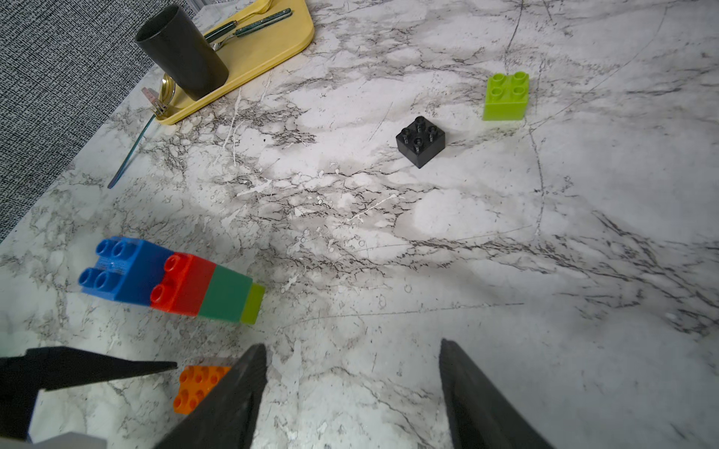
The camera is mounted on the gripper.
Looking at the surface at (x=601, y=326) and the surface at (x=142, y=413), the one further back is the surface at (x=142, y=413).
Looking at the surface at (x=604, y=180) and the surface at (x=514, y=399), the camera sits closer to the surface at (x=514, y=399).
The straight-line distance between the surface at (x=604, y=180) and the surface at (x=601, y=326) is 10 centimeters.
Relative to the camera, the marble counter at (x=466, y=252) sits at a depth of 19 centimeters.
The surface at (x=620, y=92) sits 21 centimeters from the camera.
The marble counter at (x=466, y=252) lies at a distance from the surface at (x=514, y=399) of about 9 centimeters.
